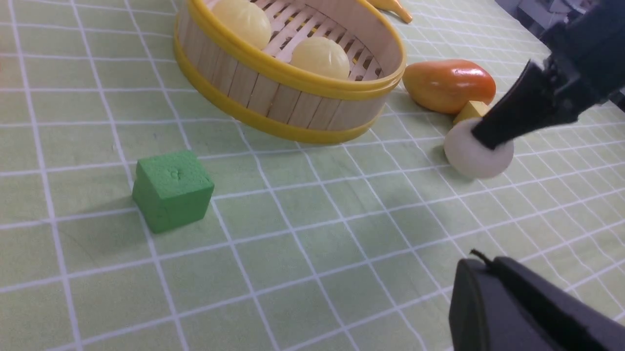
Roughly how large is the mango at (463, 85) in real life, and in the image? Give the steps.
Physical size ≈ 10.7 cm
Opposite edges: (407, 90), (495, 83)
Apparent size = sqrt((495 - 407)^2 + (90 - 83)^2) = 88 px
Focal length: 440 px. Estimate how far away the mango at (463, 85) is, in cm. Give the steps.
Depth = focal length * physical size / apparent size = 440 * 10.7 / 88 = 53.5 cm
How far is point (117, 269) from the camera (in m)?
0.26
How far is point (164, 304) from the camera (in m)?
0.26
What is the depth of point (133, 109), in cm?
35.8
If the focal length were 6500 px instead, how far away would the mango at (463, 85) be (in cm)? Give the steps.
Depth = focal length * physical size / apparent size = 6500 * 10.7 / 88 = 790.3 cm
